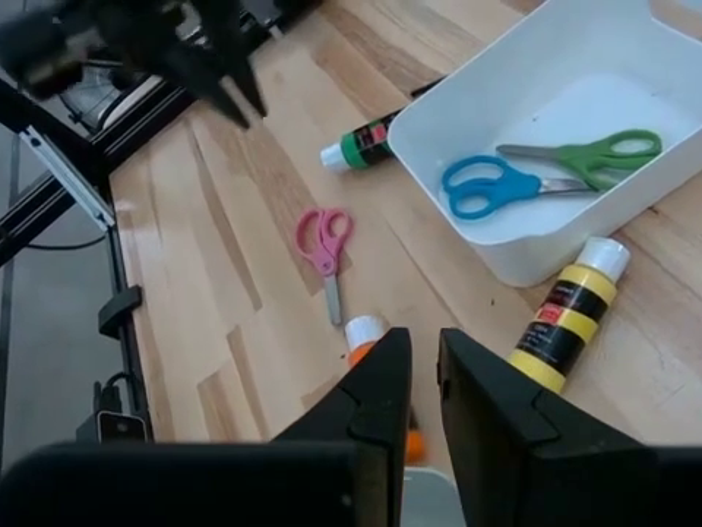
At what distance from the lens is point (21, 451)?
1.84 metres

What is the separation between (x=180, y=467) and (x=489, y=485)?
5.2 cm

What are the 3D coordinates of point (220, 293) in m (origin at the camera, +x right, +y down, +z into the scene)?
(-0.126, 0.029, 0.467)

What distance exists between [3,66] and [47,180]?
0.53 m

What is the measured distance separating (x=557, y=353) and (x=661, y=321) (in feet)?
0.23

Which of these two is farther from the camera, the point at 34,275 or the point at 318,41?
the point at 34,275

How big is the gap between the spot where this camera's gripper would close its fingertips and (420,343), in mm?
237

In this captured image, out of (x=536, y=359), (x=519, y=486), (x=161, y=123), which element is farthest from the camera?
(x=161, y=123)

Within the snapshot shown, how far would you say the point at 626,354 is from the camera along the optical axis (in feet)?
0.89

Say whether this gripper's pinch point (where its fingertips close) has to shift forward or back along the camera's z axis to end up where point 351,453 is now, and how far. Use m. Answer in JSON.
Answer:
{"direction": "back", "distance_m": 0.072}

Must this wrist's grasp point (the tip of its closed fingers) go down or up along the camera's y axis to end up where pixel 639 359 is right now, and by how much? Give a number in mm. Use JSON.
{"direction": "down", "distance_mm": 37}

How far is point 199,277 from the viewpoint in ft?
1.61

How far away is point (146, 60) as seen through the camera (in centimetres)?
27.0

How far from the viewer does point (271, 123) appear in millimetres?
555

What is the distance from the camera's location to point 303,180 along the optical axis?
482 mm

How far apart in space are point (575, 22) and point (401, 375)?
354mm

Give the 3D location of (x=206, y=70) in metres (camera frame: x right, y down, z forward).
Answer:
(-0.080, -0.107, 0.270)

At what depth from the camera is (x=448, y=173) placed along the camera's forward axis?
1.248 feet

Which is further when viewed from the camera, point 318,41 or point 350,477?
point 318,41

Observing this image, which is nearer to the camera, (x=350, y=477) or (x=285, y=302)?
(x=350, y=477)

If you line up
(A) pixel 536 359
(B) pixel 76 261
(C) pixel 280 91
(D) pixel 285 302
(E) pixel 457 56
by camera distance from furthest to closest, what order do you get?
(B) pixel 76 261, (C) pixel 280 91, (E) pixel 457 56, (D) pixel 285 302, (A) pixel 536 359

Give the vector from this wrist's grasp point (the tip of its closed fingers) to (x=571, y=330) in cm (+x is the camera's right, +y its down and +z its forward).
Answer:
(10.8, 1.9, 15.5)

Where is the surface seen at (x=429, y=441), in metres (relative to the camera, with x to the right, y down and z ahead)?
(0.051, 0.116, 0.306)

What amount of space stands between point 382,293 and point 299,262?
3.78 inches

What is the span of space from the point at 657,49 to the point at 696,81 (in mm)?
36

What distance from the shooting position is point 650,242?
292 millimetres

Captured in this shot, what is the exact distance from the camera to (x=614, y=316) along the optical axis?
28.3 cm
